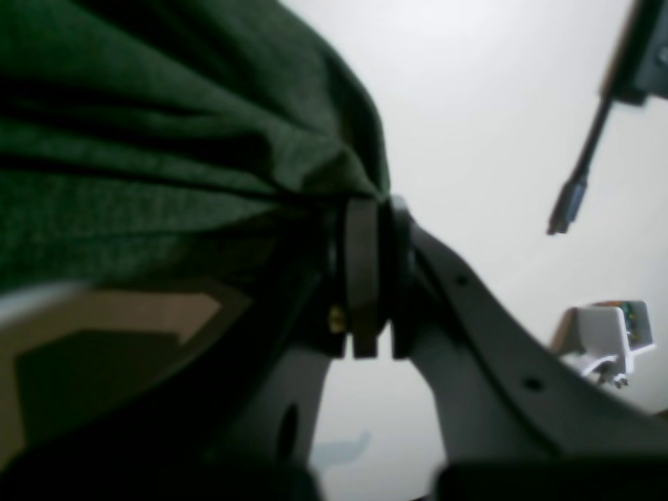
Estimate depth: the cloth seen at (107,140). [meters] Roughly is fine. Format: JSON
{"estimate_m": 0.10}

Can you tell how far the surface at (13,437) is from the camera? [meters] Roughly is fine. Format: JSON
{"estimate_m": 0.13}

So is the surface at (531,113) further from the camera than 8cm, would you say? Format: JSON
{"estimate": true}

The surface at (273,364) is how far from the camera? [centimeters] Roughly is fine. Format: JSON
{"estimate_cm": 6}

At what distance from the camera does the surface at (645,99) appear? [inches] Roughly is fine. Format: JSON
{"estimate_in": 7}

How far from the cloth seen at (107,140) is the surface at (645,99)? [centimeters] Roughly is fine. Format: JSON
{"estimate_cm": 24}

